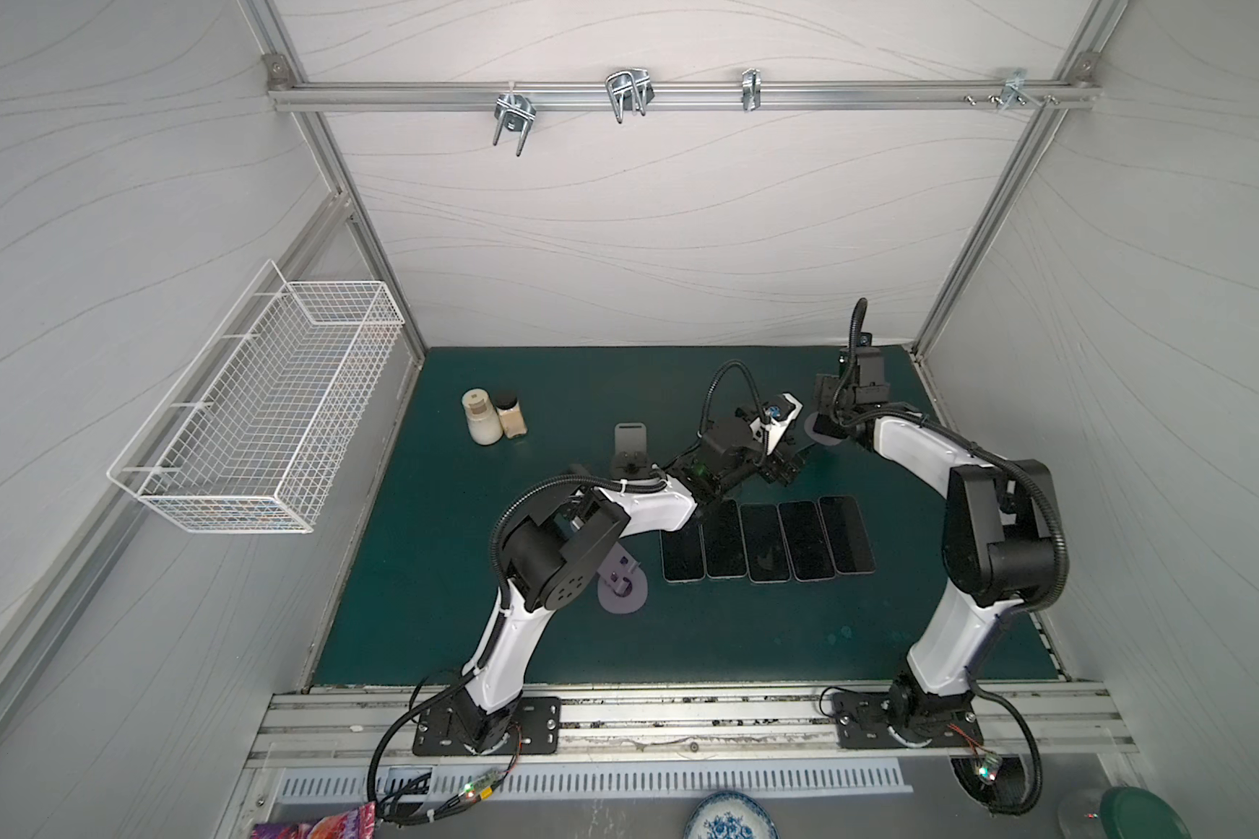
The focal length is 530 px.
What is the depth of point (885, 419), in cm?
69.2
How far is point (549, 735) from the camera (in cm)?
74.1
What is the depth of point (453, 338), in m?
1.263
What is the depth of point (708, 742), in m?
0.742
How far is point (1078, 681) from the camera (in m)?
0.835
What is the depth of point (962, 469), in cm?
53.3
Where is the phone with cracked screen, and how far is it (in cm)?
(802, 525), 94.6 cm
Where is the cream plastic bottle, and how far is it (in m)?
(485, 427), 1.051 m
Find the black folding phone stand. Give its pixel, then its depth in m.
(719, 442), 0.721 m
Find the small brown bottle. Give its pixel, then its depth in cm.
(508, 408), 101.3 cm
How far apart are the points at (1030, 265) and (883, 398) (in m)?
0.423
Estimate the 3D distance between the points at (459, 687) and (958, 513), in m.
0.588
